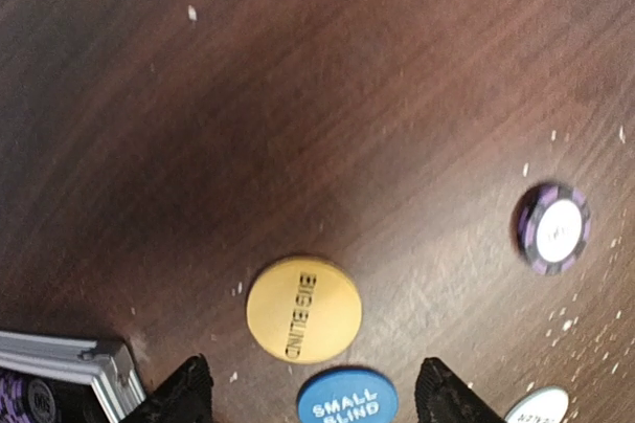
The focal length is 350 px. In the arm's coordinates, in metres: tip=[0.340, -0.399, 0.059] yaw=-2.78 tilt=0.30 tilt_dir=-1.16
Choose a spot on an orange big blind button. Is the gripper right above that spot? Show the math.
Orange big blind button: pixel (304, 309)
Where the gripper would land: (314, 311)
Error right in the image ≈ -0.004 m
Error up in the image ≈ 0.001 m
Image right, in the arm's axes = (cos(yaw), sin(yaw)) = (cos(-2.78), sin(-2.78)) = (-0.935, -0.354)
Image up, in the arm's axes = (-sin(yaw), cos(yaw)) = (0.354, -0.935)
Move = error right × image right + error up × image up = -0.004 × (-0.935, -0.354) + 0.001 × (0.354, -0.935) = (0.004, 0.000) m
New position = tip + move = (0.340, -0.399) + (0.004, 0.000) = (0.344, -0.399) m
Length of the move = √(0.004² + 0.000²) = 0.004 m
Lined up (within 0.02 m)? 0.004 < 0.02, so yes
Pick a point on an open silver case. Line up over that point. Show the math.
Open silver case: pixel (61, 355)
Where the gripper would land: (314, 311)
Error right in the image ≈ -0.121 m
Error up in the image ≈ -0.028 m
Image right, in the arm's axes = (cos(yaw), sin(yaw)) = (cos(-2.78), sin(-2.78)) = (-0.935, -0.354)
Image up, in the arm's axes = (-sin(yaw), cos(yaw)) = (0.354, -0.935)
Move = error right × image right + error up × image up = -0.121 × (-0.935, -0.354) + (-0.028) × (0.354, -0.935) = (0.103, 0.069) m
New position = tip + move = (0.340, -0.399) + (0.103, 0.069) = (0.443, -0.330) m
Length of the move = √(0.103² + 0.069²) = 0.124 m
Lined up before the move (within 0.02 m)? 0.124 ≥ 0.02, so no
